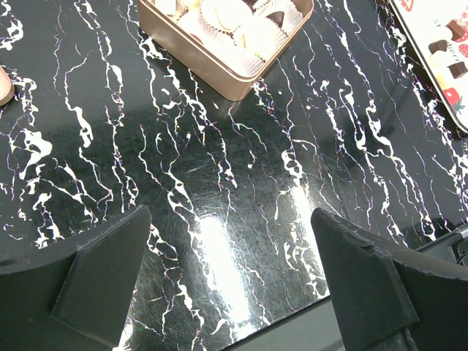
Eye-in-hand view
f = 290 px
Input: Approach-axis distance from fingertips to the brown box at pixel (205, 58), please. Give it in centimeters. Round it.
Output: 26
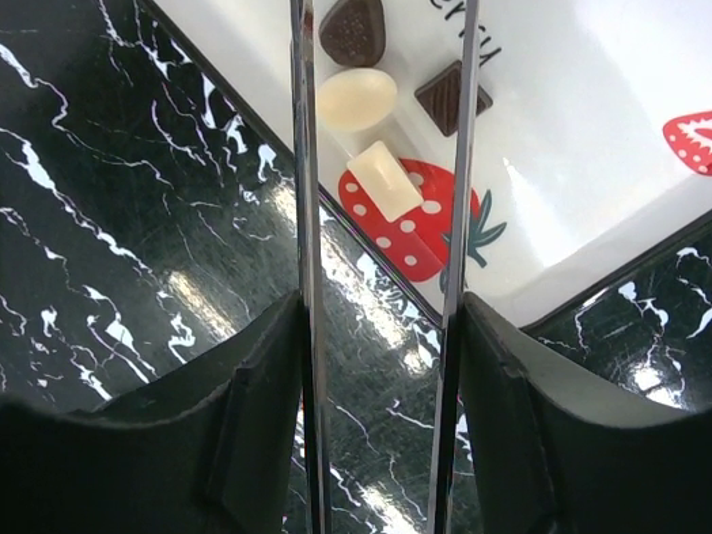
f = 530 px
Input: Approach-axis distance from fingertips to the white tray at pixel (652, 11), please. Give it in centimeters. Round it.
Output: 14
